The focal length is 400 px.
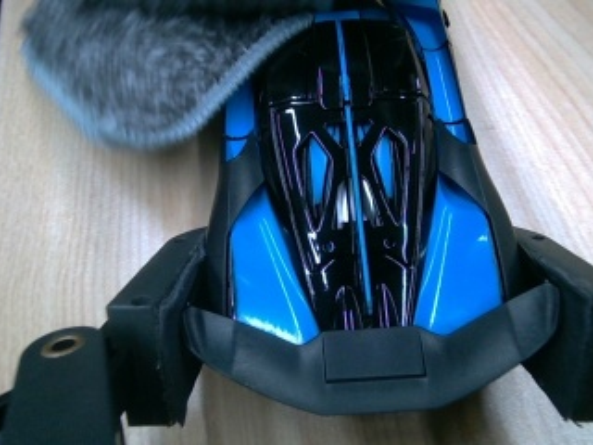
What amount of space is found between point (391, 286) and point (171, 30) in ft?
0.284

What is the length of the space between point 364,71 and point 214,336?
6.0cm

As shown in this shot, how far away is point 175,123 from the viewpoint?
0.337 feet

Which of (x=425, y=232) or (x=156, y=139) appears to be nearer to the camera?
(x=425, y=232)

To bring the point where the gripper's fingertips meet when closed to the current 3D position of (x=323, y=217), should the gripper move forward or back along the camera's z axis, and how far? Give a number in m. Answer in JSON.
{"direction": "back", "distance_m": 0.036}

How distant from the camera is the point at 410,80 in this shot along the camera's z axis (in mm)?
84

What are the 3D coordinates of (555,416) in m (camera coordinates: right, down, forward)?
(0.061, 0.045, 0.090)

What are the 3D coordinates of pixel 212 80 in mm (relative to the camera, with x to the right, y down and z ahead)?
(-19, -32, 91)

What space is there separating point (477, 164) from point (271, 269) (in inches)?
1.83

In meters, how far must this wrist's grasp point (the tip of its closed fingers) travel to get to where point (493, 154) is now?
0.055

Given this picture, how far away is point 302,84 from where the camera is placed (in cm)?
8.5

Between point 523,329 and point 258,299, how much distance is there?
4.5 centimetres

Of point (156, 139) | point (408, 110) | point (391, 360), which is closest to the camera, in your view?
point (391, 360)

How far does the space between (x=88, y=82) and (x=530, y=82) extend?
13.8cm

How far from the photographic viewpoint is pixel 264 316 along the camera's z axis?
70 millimetres

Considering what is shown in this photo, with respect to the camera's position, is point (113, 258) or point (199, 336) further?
point (113, 258)

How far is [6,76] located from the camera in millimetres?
147

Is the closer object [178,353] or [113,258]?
[178,353]

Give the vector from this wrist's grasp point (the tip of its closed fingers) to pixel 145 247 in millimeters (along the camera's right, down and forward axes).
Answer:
(-57, 1, 4)

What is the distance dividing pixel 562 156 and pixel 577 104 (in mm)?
23

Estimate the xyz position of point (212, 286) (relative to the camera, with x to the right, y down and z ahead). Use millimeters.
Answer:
(-16, 12, 76)

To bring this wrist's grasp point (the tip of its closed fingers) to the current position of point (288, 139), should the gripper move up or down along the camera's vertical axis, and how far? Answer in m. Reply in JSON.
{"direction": "up", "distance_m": 0.023}

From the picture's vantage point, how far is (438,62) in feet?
0.297

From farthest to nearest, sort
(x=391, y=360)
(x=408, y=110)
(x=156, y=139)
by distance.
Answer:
1. (x=156, y=139)
2. (x=408, y=110)
3. (x=391, y=360)

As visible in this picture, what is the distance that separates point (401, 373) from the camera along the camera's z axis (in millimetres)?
60

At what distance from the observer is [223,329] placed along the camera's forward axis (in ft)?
0.221

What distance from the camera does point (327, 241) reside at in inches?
2.91
